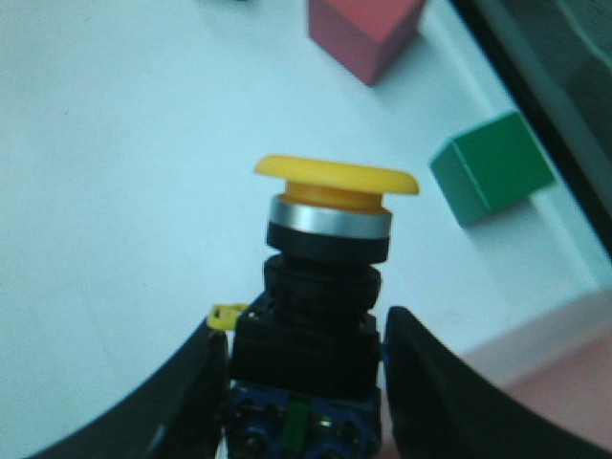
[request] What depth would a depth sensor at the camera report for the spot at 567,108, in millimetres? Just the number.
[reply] 298
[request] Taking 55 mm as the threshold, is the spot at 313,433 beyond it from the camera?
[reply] yes
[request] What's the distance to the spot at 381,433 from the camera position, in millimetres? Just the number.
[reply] 66
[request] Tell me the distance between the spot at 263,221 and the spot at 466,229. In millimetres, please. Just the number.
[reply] 143
